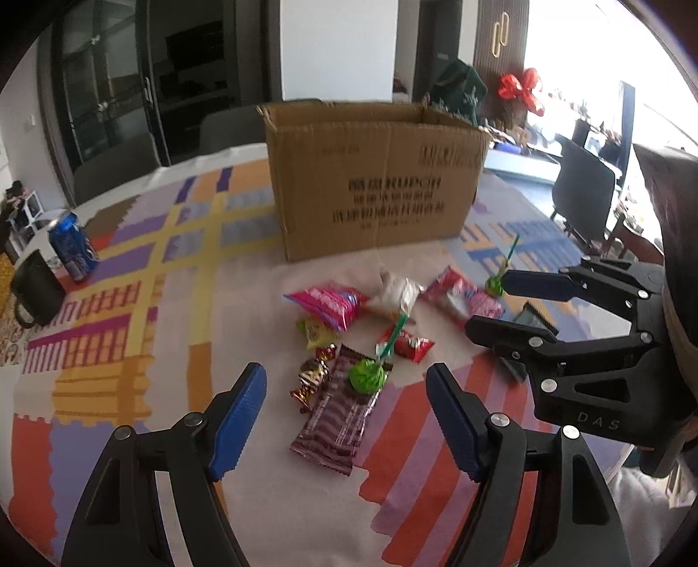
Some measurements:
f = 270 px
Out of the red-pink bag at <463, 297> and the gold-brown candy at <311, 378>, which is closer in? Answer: The gold-brown candy.
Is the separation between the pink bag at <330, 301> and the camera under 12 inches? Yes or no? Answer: Yes.
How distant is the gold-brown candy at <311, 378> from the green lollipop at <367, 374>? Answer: 1.7 inches.
